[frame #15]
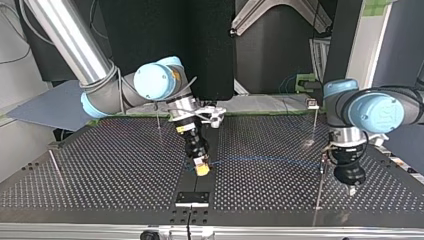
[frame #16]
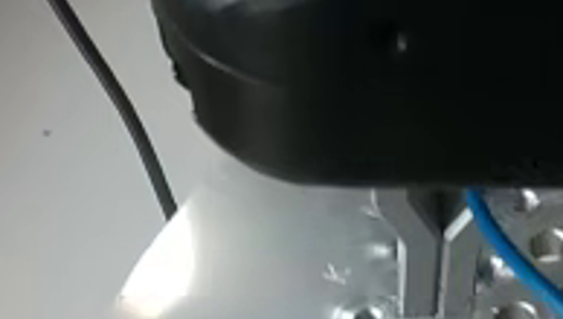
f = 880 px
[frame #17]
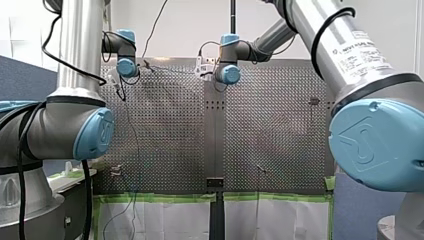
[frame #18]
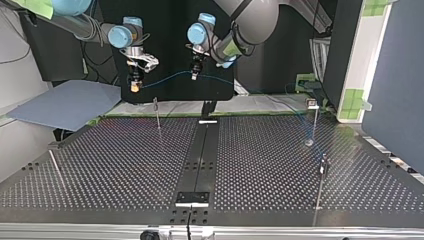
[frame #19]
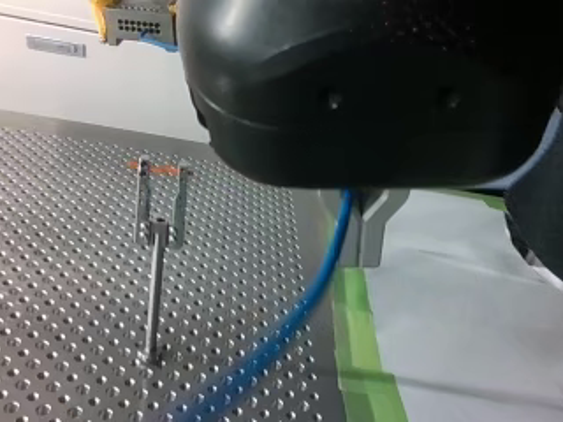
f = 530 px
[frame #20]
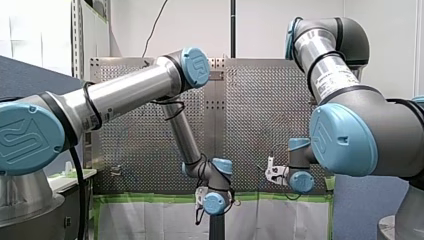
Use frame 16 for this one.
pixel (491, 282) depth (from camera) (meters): 0.184
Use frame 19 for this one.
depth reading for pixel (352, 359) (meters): 0.463
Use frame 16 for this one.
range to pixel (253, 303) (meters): 0.201
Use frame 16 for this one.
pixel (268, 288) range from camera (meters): 0.203
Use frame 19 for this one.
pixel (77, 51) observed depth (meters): 1.197
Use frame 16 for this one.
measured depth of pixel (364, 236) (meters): 0.204
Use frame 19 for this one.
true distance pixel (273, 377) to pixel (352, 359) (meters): 0.077
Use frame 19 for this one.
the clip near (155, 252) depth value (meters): 0.381
